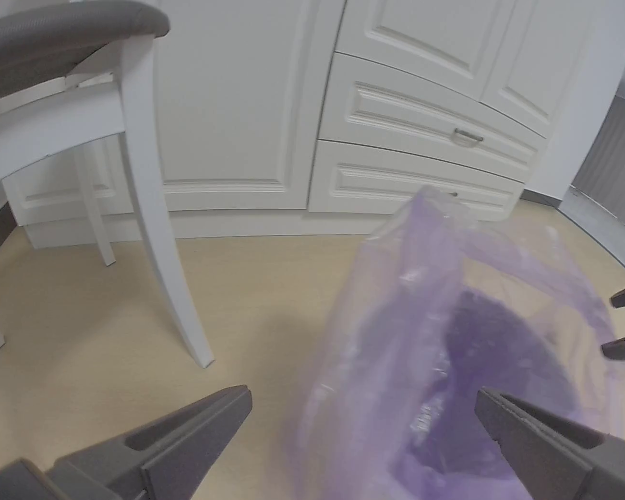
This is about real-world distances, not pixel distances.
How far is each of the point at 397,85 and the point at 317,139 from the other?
21.2cm

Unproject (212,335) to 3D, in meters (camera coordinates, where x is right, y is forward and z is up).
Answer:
(-0.182, 0.423, -0.147)

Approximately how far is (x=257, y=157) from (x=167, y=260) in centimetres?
35.1

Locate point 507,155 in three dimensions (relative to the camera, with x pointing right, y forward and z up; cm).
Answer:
(59.7, 60.9, 31.8)

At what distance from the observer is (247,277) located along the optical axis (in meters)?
0.548

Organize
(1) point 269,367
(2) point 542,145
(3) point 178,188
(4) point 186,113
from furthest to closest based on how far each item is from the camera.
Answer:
(2) point 542,145 → (3) point 178,188 → (4) point 186,113 → (1) point 269,367

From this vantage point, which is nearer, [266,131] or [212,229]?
[266,131]

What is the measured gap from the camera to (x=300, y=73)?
43.2 cm

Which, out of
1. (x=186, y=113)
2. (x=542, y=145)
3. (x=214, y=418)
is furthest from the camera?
(x=542, y=145)

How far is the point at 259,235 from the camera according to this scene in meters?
0.669

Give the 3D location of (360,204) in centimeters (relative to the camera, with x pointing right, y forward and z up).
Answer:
(12.6, 65.1, 12.2)

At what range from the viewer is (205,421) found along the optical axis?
65 mm

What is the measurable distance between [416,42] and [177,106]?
49.5 centimetres

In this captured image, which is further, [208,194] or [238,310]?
[208,194]

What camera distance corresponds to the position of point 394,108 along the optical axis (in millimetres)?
496

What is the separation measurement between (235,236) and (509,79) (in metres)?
0.851

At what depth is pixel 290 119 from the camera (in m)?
0.488

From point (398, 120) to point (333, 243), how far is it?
0.356 meters

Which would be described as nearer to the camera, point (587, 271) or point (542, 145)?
point (542, 145)

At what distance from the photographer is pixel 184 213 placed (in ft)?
1.904

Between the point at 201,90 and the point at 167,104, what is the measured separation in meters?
0.073

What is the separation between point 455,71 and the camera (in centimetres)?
45.0

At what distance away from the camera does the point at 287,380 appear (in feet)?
1.216
